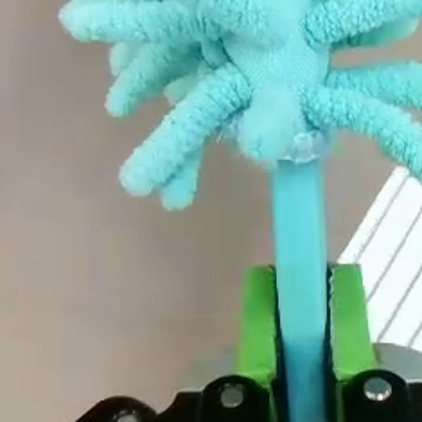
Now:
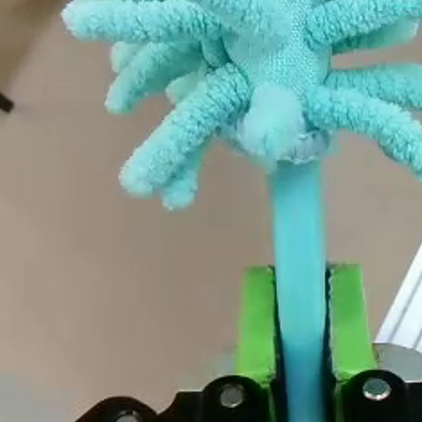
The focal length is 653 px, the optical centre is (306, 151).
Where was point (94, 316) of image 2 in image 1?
out of view
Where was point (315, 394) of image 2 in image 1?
moved
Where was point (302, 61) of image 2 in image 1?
moved
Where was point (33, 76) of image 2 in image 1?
out of view
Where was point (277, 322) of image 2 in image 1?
on the gripper
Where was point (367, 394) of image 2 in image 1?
on the gripper
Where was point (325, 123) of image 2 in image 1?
moved
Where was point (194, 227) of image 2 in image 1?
out of view
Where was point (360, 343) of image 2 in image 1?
on the gripper
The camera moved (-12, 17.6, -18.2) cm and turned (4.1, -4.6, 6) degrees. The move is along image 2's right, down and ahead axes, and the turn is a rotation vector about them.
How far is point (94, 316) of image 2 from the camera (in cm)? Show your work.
In image 1: out of view, so can't triangulate
Estimated depth ≈ 54.6 cm
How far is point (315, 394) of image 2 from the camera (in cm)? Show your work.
In image 1: it moved, so can't triangulate
Estimated depth ≈ 12.8 cm
